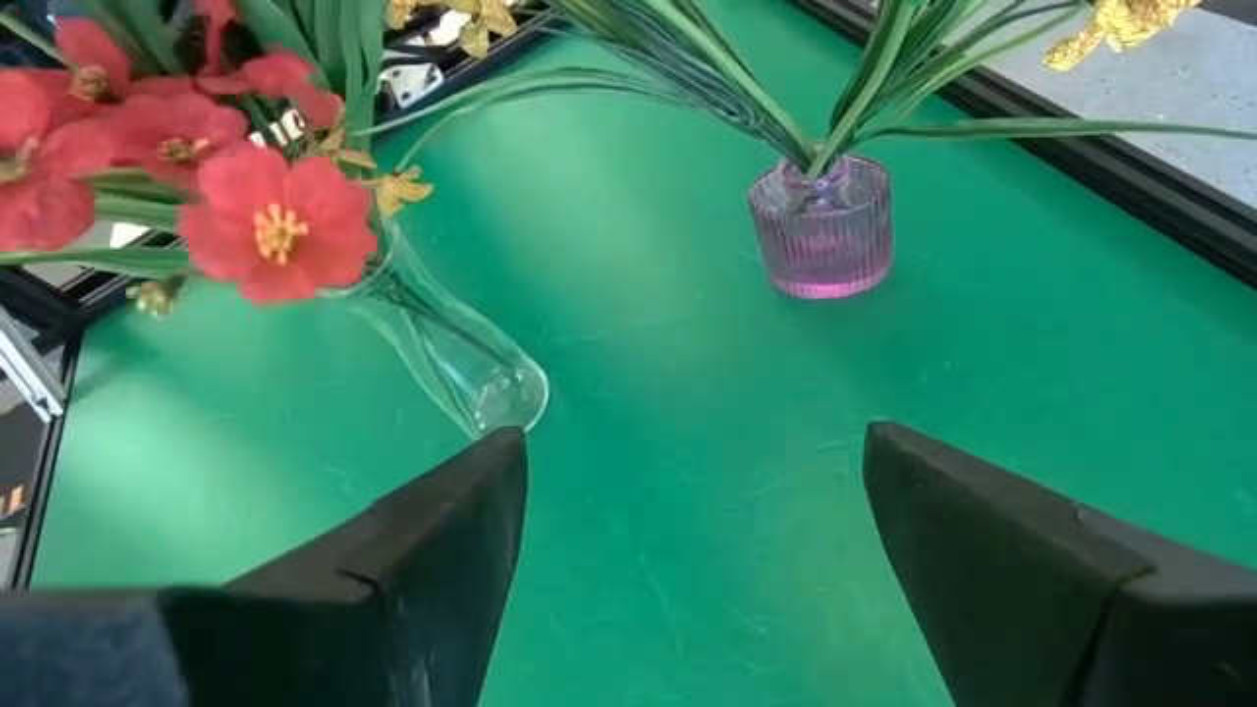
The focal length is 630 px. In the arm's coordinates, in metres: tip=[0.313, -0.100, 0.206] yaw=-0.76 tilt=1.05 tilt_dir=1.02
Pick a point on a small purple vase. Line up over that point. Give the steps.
Small purple vase: at (821, 218)
Going straight down, the gripper lands at: (816, 676)
Offset right in the picture ≈ 0.042 m
Offset up in the picture ≈ 0.191 m
Picture right, in the arm's axes = (cos(yaw), sin(yaw)) = (cos(-0.76), sin(-0.76)) = (0.725, -0.689)
Picture up, in the arm's axes = (-sin(yaw), cos(yaw)) = (0.689, 0.725)
Move = offset right × picture right + offset up × picture up = 0.042 × (0.725, -0.689) + 0.191 × (0.689, 0.725) = (0.162, 0.110) m
New position = tip + move = (0.313, -0.100) + (0.162, 0.110) = (0.475, 0.010) m
Distance to move = √(0.162² + 0.110²) = 0.196 m
Already lined up (within 0.02 m)? 0.196 ≥ 0.02, so no
